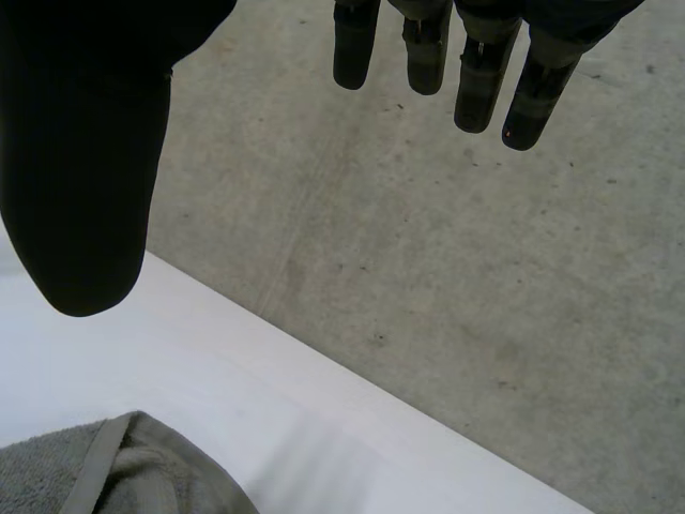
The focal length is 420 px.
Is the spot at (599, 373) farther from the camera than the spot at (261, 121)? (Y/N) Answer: N
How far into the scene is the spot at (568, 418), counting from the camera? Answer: 633 mm
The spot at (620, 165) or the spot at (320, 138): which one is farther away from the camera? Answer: The spot at (320, 138)
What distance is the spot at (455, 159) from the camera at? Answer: 643 mm
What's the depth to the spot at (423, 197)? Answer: 662 mm
